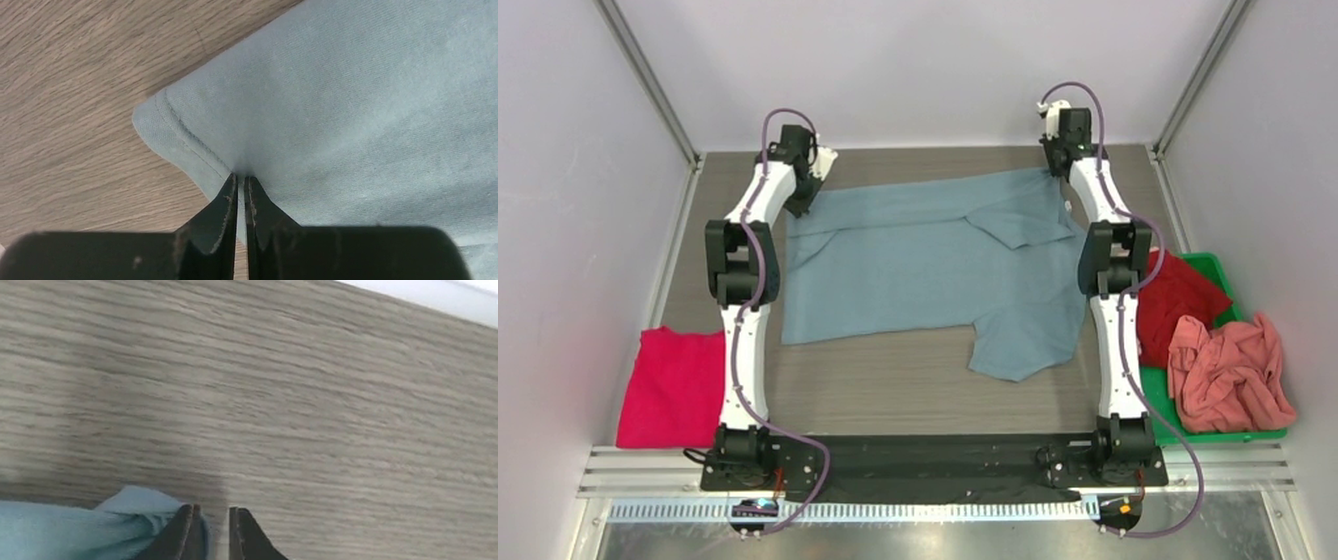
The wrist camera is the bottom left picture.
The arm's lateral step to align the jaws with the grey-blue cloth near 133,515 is 1.0 inches to the left.
